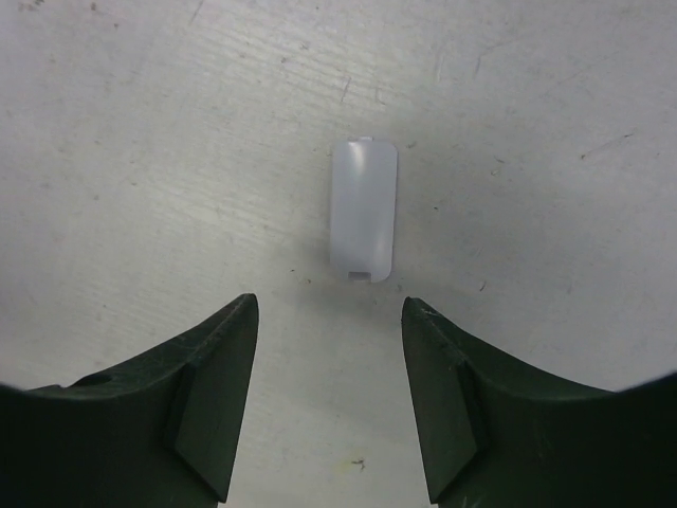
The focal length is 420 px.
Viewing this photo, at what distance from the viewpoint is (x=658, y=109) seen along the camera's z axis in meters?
0.165

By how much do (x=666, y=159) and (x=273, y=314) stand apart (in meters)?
0.183

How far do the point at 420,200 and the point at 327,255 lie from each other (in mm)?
48

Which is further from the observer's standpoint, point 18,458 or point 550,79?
point 550,79

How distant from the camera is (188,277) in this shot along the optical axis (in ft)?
0.657

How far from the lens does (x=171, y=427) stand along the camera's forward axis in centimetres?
7.1

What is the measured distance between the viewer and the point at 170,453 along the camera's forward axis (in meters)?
0.071

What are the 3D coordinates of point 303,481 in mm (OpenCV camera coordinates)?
(-18, 126, 228)

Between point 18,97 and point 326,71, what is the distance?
0.451ft

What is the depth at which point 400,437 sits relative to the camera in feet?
0.709

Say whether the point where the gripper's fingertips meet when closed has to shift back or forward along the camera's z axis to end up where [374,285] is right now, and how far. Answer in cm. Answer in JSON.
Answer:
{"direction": "forward", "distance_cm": 4.5}

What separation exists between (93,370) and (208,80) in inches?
6.34

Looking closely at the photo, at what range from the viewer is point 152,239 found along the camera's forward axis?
0.196 metres

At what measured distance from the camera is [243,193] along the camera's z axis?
187mm

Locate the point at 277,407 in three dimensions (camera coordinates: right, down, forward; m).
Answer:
(-0.031, 0.081, 0.217)

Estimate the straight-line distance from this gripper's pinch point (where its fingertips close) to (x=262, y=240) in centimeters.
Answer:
5.8

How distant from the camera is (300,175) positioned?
18.3cm

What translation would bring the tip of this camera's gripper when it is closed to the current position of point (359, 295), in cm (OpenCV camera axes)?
(1.4, 0.2, 4.7)

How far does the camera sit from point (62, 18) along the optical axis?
0.172 m

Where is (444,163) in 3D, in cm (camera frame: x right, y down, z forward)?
(4.6, -3.8, 17.7)

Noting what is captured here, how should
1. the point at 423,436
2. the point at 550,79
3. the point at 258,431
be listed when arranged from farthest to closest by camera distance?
the point at 258,431 → the point at 550,79 → the point at 423,436

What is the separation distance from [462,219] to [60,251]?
0.192 metres

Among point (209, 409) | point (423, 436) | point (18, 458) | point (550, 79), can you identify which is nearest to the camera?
point (18, 458)

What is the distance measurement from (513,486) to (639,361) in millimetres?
176

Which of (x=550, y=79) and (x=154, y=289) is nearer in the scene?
(x=550, y=79)

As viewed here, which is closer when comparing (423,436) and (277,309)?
(423,436)

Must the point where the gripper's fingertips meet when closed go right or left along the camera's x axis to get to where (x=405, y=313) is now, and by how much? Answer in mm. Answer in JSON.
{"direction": "right", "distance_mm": 26}
